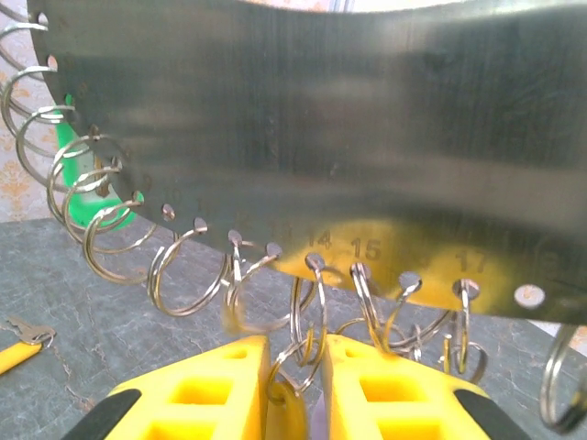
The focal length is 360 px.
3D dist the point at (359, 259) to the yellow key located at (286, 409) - 4.3 cm
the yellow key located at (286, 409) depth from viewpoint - 8.5 cm
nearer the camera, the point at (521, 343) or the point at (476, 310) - the point at (476, 310)
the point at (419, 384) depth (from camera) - 6.7 cm
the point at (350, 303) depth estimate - 45.7 cm
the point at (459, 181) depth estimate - 5.9 cm
